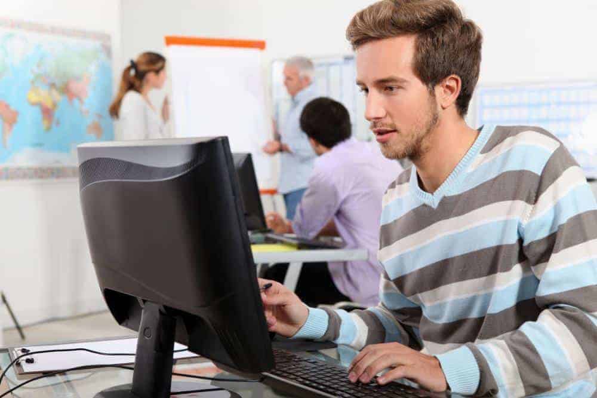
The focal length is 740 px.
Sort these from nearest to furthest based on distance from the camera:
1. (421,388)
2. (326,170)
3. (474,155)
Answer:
(421,388)
(474,155)
(326,170)

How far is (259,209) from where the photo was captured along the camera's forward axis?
122 inches

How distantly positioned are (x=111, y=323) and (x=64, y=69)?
157 centimetres

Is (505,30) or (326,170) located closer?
(326,170)

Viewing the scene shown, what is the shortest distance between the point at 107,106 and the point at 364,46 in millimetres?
3915

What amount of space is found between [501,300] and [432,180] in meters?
0.23

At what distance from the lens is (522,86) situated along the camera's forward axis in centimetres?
461

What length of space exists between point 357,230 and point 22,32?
2437 mm

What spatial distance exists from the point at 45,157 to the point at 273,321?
365 cm

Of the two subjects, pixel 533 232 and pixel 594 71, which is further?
pixel 594 71

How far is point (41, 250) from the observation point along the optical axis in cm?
450

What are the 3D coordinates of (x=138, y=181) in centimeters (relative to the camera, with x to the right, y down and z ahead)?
(-19, -2, 86)

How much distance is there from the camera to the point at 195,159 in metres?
0.79

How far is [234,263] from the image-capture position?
0.80 metres

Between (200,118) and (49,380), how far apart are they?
3.77 meters

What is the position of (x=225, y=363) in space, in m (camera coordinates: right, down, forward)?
(-0.09, 0.20, 0.89)

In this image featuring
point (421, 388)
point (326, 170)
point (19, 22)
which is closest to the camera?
point (421, 388)

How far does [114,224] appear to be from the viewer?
93 centimetres

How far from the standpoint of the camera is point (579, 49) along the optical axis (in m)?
4.43

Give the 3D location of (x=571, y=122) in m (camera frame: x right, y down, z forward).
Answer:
(1.67, -0.47, 4.54)

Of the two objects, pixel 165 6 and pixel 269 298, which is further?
pixel 165 6

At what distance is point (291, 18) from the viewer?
5477 mm

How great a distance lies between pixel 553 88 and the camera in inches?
178
